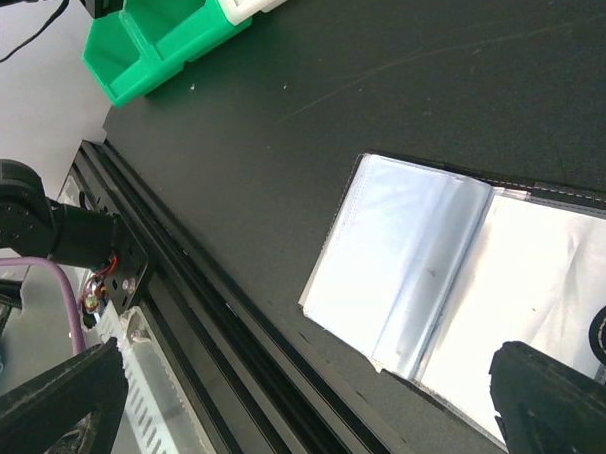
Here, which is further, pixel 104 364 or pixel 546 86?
pixel 546 86

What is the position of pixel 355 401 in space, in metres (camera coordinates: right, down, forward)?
(0.027, 0.089, 0.198)

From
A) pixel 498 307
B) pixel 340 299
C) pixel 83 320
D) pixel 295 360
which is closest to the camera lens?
pixel 498 307

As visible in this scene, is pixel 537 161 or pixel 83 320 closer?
pixel 537 161

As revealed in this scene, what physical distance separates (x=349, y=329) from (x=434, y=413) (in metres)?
0.053

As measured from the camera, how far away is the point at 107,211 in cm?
45.8

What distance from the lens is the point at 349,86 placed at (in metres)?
0.256

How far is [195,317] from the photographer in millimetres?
308

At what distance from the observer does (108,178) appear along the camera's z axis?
50.7cm

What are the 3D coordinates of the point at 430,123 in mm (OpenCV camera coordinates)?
(68, -55, 208)

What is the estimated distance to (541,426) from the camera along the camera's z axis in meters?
0.081

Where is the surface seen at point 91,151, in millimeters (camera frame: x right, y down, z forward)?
(-327, -117, 596)

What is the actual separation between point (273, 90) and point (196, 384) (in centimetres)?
23.3

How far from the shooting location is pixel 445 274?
0.570ft

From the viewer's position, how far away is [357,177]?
0.713 ft

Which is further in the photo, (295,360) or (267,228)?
(267,228)

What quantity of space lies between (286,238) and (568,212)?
0.518ft

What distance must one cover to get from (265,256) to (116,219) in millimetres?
230

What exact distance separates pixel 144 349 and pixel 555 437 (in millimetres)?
329

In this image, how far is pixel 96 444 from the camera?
82 millimetres

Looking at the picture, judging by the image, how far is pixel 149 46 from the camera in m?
0.388

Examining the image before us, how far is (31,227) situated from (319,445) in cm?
30.7

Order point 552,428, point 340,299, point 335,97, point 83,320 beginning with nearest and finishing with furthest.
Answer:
point 552,428, point 340,299, point 335,97, point 83,320
